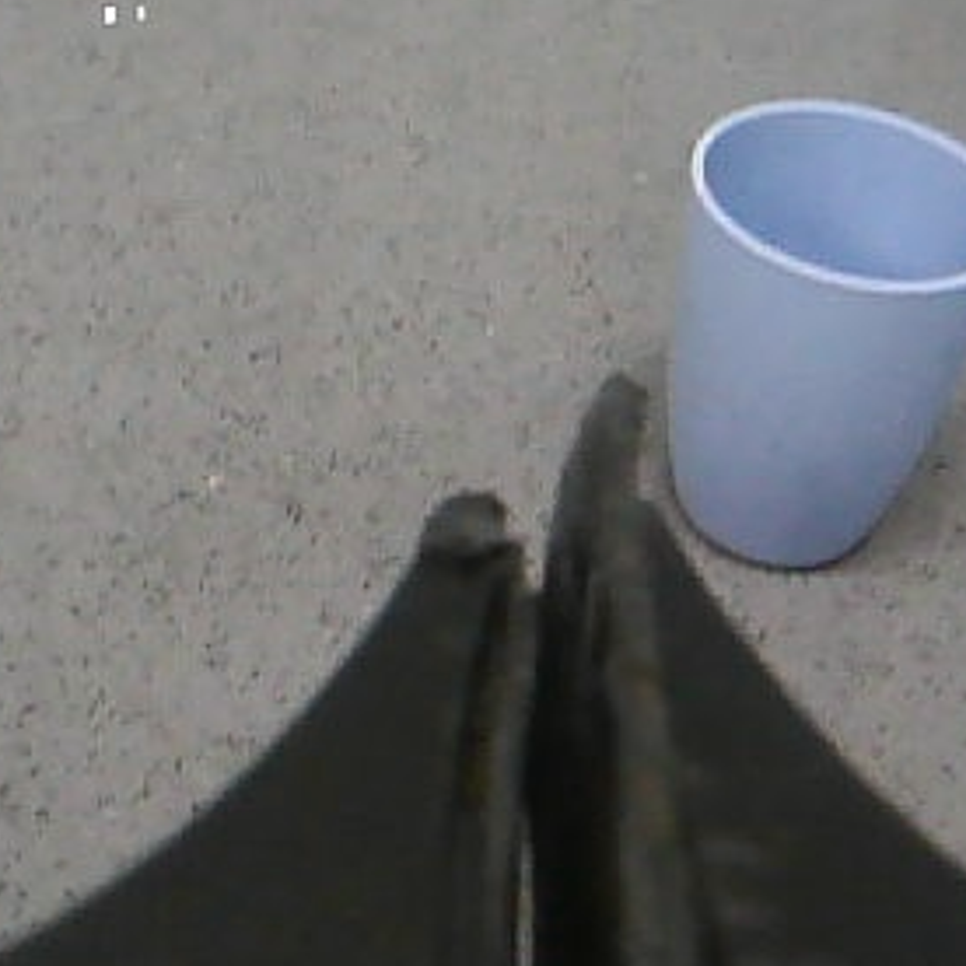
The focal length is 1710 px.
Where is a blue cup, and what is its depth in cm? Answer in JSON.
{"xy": [838, 330], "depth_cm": 38.2}
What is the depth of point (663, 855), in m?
0.076
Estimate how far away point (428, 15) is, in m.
0.664
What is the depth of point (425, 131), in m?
0.597
